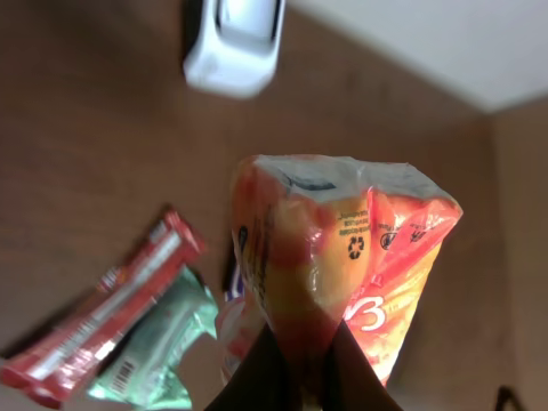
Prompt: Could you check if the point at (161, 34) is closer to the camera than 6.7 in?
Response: No.

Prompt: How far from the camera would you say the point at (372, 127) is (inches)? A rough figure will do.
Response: 24 in.

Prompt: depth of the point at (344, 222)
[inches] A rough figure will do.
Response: 3 in.

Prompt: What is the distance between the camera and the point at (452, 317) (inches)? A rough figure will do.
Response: 27 in.

